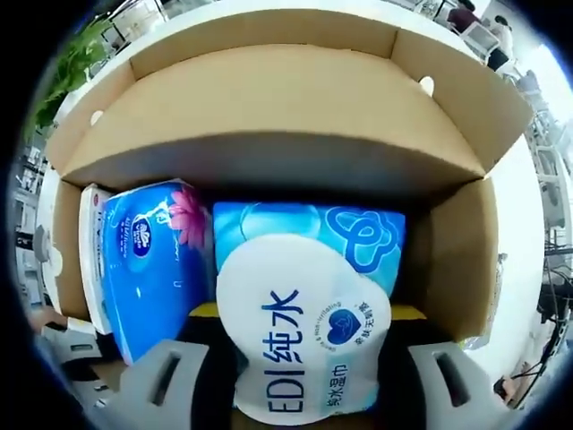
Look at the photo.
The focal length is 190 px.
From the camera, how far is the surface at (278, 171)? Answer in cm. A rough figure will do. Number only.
7
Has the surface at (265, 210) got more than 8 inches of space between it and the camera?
no
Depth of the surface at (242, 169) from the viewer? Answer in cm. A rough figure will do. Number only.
7
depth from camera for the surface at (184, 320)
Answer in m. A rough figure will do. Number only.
0.07
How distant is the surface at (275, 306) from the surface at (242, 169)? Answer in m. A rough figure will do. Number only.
0.05
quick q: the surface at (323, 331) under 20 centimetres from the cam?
yes
